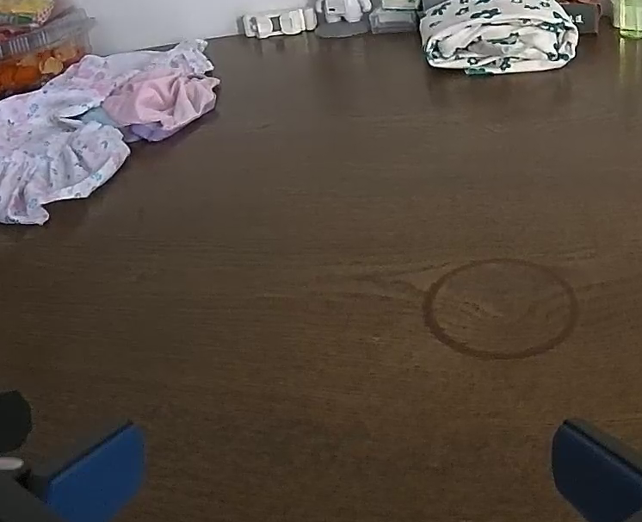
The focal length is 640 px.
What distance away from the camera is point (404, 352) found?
0.301 meters

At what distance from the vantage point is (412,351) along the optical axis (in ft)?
0.989

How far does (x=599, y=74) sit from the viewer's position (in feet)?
1.839

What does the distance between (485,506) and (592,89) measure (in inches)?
17.16

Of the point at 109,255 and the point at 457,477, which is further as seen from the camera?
the point at 109,255

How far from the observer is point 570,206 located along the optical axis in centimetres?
38.0

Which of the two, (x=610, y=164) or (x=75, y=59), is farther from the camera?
(x=75, y=59)

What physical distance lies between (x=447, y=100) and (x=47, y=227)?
1.174ft

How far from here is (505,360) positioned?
283 millimetres

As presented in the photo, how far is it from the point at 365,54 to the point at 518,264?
1.428 feet

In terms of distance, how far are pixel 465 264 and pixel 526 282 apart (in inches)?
1.46

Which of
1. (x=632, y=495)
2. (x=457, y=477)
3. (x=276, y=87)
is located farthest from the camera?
(x=276, y=87)

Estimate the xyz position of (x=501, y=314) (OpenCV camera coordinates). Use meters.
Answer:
(0.090, 0.027, 0.310)

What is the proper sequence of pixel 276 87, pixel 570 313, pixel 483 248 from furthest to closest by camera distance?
1. pixel 276 87
2. pixel 483 248
3. pixel 570 313

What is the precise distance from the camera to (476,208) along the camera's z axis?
0.395 m

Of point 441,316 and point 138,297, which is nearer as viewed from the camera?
point 441,316

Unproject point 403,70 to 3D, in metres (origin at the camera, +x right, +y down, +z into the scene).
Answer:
(0.083, -0.197, 0.638)

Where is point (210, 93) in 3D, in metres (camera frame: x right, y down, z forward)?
(-0.114, -0.170, 0.633)

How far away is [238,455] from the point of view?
267mm

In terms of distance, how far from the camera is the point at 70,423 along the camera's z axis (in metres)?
0.298

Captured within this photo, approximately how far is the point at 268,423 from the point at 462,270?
0.452ft

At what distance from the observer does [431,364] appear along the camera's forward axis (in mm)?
290

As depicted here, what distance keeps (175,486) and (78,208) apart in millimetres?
317
